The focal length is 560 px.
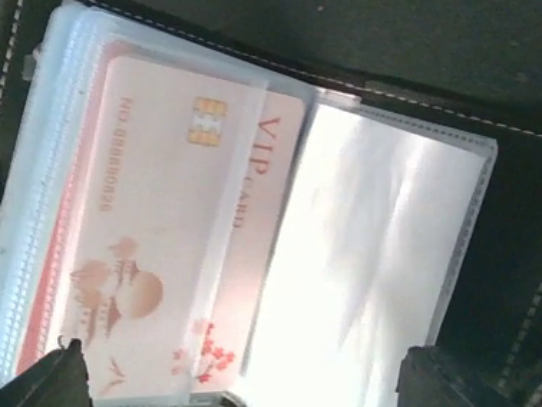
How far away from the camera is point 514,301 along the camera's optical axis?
0.447 feet

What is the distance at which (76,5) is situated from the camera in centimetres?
11.7

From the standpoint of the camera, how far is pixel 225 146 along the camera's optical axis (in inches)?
5.44

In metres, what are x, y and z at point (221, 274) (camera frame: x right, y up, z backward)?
(-0.013, -0.019, -0.150)

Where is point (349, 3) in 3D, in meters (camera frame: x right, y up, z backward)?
(0.021, 0.055, -0.153)

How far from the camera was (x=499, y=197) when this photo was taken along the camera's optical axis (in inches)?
5.40

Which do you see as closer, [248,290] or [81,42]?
[81,42]

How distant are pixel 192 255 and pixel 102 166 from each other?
34mm

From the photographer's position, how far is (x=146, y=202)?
5.17 inches

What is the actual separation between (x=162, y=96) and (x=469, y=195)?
69 mm

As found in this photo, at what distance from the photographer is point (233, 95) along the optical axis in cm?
13.6

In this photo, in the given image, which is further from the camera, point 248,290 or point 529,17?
point 248,290

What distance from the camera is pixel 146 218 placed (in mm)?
133

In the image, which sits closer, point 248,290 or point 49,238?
point 49,238

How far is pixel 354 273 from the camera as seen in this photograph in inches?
5.43

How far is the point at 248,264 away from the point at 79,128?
5.9 cm

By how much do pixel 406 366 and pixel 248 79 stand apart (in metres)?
0.077

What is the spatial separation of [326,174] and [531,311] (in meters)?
0.057

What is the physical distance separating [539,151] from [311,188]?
5.4 cm

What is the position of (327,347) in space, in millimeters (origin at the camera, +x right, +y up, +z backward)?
(14, -36, -143)

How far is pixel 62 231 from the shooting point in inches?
4.86
